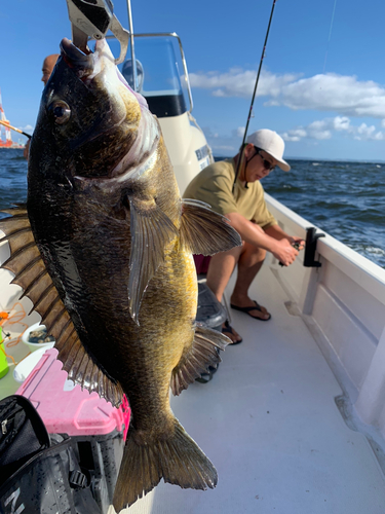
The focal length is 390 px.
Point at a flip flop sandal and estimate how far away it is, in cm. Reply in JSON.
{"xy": [248, 310], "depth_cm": 210.0}
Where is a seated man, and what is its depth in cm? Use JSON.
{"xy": [245, 219], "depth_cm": 182.5}
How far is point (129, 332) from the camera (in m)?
0.927
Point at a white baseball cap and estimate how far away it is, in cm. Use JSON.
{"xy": [270, 145], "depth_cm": 186.5}
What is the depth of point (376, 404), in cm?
143.0
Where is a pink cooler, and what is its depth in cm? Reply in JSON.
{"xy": [70, 402], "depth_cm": 111.2}
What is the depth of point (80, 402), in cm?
111.3
